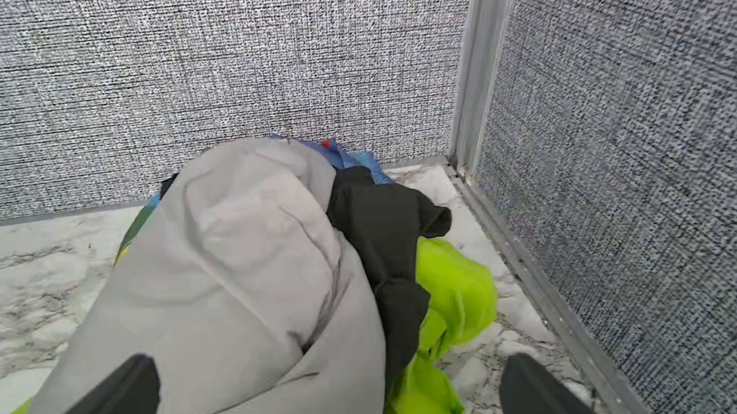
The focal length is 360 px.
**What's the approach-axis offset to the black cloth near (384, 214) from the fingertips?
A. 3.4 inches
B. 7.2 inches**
B

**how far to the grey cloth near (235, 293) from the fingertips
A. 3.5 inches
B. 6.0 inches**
B

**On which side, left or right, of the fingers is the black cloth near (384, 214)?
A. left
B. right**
B

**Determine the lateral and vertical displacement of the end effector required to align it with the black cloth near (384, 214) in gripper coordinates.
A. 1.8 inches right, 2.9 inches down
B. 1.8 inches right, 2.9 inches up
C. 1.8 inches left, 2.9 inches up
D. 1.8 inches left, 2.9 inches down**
A

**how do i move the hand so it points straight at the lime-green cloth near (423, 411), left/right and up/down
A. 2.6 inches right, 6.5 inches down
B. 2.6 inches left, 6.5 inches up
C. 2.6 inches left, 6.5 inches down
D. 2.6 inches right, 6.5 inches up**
A

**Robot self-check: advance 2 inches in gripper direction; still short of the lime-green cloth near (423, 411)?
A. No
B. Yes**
B

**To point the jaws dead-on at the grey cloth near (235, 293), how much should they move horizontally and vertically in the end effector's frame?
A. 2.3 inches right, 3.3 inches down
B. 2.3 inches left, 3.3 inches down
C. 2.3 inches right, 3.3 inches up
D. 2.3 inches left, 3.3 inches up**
B

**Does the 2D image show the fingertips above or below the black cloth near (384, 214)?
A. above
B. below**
B

